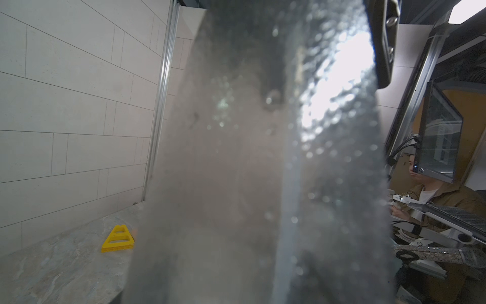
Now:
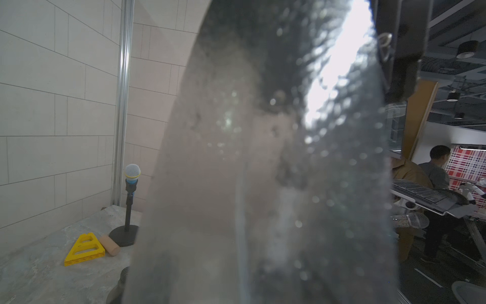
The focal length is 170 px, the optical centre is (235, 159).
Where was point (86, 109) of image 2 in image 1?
[130, 113]
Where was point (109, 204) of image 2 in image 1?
[140, 200]
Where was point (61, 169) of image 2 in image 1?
[105, 165]
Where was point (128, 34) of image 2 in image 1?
[170, 47]
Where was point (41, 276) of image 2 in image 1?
[82, 258]
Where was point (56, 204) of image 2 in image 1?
[98, 195]
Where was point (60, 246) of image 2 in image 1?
[98, 233]
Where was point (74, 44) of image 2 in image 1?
[126, 56]
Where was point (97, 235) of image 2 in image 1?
[129, 227]
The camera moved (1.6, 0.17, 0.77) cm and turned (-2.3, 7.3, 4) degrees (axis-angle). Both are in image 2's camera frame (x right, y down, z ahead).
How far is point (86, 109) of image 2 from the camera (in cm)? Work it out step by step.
In image 1: (130, 113)
Lens distortion: small
Without the rotation = (130, 113) rotated by (2.3, -7.3, -4) degrees = (92, 110)
Shift in x = 92 - 86 = 6 px, too small to triangulate
Estimated depth ≈ 65.1 cm
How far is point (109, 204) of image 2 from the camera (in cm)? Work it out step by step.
In image 1: (140, 200)
Lens distortion: small
Without the rotation = (140, 200) rotated by (2.3, -7.3, -4) degrees = (114, 204)
Shift in x = 114 - 109 = 5 px, too small to triangulate
Estimated depth ≈ 84.6 cm
